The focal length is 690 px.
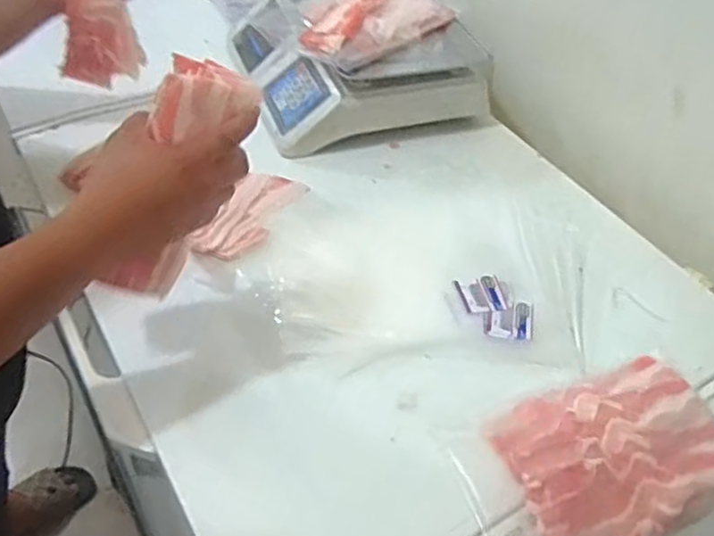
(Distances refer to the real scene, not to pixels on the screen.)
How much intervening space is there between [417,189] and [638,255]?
295mm

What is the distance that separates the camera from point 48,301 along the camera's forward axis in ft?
1.951

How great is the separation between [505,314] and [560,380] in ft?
0.317

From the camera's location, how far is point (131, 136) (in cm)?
56.3

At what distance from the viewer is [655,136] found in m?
0.931

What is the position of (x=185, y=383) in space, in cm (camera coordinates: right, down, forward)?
(-16.8, 11.3, 68.2)

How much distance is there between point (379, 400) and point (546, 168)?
465 mm

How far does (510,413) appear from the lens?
68.4 cm

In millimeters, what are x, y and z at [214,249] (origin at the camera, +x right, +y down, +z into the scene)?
(-165, -22, 802)

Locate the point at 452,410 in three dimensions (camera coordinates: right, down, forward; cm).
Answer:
(9.5, 14.1, 68.8)

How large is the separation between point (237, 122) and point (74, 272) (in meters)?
0.189

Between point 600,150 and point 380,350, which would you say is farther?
point 600,150

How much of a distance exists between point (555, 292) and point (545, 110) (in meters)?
0.388

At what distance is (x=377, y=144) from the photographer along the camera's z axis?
980mm

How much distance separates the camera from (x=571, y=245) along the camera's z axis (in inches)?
34.12

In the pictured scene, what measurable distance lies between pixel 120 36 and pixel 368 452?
574mm

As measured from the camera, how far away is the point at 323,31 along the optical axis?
0.942 m

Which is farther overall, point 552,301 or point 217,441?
point 552,301

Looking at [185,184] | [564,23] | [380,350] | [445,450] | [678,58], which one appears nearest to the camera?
[185,184]

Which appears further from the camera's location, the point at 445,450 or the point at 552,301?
the point at 552,301

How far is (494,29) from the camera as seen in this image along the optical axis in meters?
1.042

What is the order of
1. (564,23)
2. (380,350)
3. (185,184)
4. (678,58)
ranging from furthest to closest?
(564,23) > (678,58) > (380,350) > (185,184)

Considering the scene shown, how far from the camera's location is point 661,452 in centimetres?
64.7
